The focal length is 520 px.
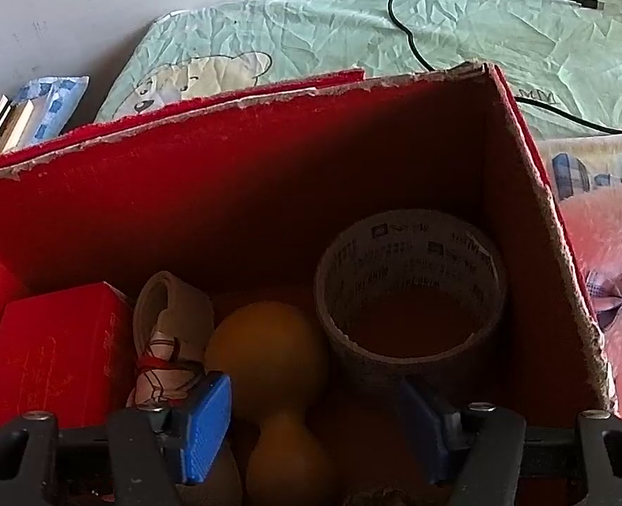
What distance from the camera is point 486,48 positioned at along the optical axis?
0.41 m

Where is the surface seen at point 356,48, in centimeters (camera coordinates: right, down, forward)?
(4.0, -18.3, 44.2)

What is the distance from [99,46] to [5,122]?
0.579 feet

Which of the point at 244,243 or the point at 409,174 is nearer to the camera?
the point at 409,174

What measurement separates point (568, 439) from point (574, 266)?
5.9 cm

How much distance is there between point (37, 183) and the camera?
233 mm

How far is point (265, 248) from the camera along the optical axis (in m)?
0.28

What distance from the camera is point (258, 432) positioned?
9.36 inches

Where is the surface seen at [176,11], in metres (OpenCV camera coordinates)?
(-0.167, -0.298, 0.582)

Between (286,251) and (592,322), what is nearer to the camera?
(592,322)

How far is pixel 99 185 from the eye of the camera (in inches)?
9.32

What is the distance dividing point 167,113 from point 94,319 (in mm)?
122

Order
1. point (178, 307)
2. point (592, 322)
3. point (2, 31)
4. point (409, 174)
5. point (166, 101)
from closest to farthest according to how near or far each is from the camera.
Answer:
1. point (592, 322)
2. point (409, 174)
3. point (178, 307)
4. point (166, 101)
5. point (2, 31)

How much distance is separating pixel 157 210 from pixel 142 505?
205 millimetres

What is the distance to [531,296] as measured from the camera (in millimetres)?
171

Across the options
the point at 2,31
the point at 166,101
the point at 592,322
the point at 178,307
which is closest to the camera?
the point at 592,322

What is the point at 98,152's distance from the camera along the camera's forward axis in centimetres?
21.9

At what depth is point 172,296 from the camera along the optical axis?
0.26 meters

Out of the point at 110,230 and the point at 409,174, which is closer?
the point at 409,174

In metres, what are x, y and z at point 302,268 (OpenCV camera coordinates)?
(-0.004, 0.009, 0.289)

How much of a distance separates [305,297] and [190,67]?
12.03 inches

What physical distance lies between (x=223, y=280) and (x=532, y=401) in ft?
0.61

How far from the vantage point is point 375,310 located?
274 mm
